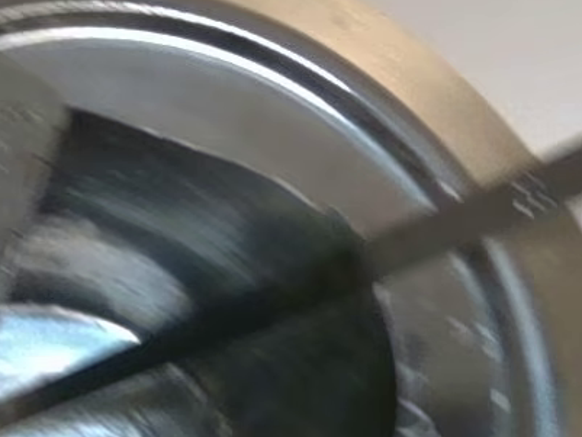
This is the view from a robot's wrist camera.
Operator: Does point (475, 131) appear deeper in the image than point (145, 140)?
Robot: yes
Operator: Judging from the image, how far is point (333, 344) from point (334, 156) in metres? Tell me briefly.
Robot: The 3D distance between point (333, 344) and point (334, 156) comes to 0.066 m.
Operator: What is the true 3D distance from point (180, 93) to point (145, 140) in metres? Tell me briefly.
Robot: The straight-line distance between point (180, 93) and point (145, 140) is 0.025 m.
